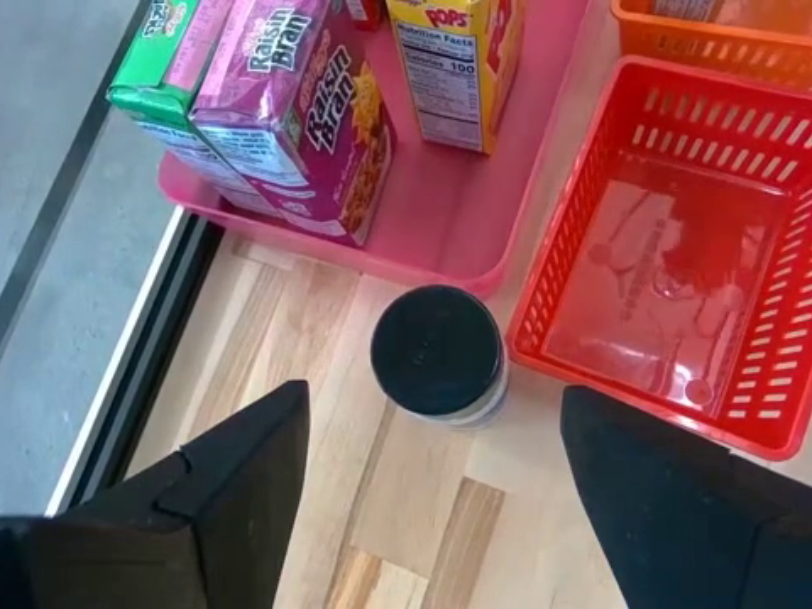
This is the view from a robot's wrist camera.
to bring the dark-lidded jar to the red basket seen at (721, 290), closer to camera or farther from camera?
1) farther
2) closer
1

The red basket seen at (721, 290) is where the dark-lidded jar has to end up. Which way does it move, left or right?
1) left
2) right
2

